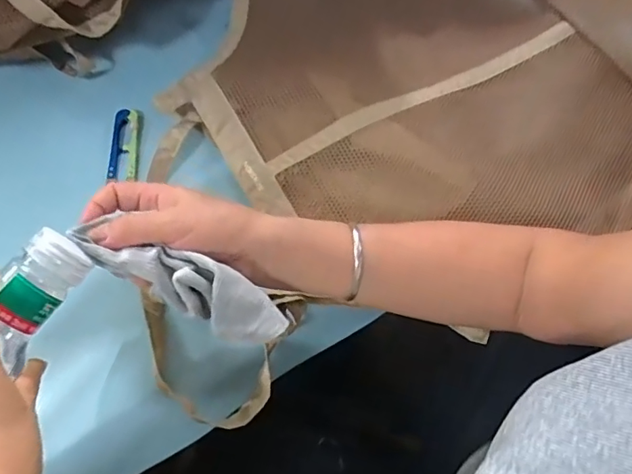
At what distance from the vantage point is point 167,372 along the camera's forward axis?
1.280ft

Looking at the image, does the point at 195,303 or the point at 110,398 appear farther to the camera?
the point at 110,398

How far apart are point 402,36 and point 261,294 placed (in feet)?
1.227

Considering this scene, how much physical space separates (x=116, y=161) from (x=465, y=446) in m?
0.518

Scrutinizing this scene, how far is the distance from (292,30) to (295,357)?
342 mm

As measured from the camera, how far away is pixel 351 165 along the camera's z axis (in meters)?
0.464

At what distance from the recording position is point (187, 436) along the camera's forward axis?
17.20 inches

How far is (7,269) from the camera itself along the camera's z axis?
30.8 centimetres

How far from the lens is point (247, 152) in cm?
47.4

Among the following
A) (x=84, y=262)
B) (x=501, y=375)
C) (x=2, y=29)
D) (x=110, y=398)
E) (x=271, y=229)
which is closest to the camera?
(x=84, y=262)

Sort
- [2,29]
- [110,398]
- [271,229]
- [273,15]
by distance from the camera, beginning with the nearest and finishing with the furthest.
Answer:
1. [271,229]
2. [110,398]
3. [2,29]
4. [273,15]

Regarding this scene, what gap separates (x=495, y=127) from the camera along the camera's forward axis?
1.612 feet

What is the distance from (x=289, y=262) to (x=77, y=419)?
200 millimetres

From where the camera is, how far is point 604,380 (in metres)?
0.257

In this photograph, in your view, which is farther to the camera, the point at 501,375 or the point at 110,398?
the point at 501,375

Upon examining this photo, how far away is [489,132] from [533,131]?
1.76 inches

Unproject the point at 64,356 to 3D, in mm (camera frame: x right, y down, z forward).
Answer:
(-195, 92, 388)

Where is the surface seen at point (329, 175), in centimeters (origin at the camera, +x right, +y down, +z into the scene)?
(1.2, -5.6, 46.2)

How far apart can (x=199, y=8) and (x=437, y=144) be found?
1.057ft

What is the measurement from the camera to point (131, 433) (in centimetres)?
40.3

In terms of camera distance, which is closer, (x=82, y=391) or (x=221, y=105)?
(x=82, y=391)

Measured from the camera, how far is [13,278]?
0.989 ft

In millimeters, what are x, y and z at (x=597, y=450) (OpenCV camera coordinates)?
(135, 103, 241)
